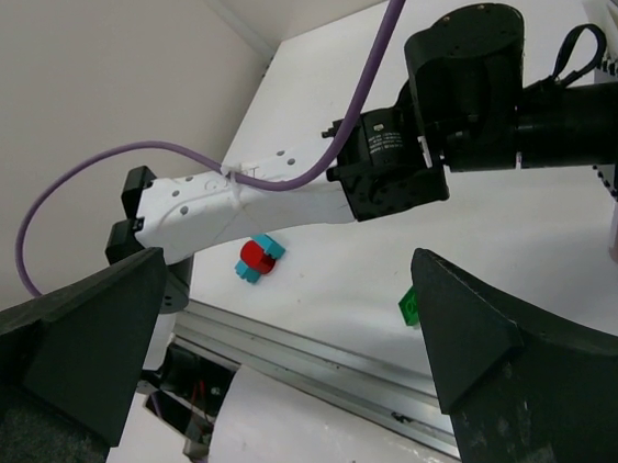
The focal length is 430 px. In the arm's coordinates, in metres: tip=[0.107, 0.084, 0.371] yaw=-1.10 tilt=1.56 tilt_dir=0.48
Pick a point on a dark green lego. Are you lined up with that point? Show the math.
Dark green lego: pixel (407, 305)
Spot straight below the gripper: (571, 431)
Error right in the picture ≈ -0.125 m
Error up in the picture ≈ 0.150 m
Picture right, in the arm's axes = (cos(yaw), sin(yaw)) = (cos(-1.10), sin(-1.10)) = (0.454, -0.891)
Picture up, in the arm's axes = (-sin(yaw), cos(yaw)) = (0.891, 0.454)
Move = error right · picture right + error up · picture up = -0.125 · (0.454, -0.891) + 0.150 · (0.891, 0.454) = (0.077, 0.179) m
Goal = tip + move = (0.107, 0.084) + (0.077, 0.179) = (0.184, 0.263) m
Length of the move = √(0.077² + 0.179²) = 0.195 m
Lined up (within 0.02 m)? 0.195 ≥ 0.02, so no
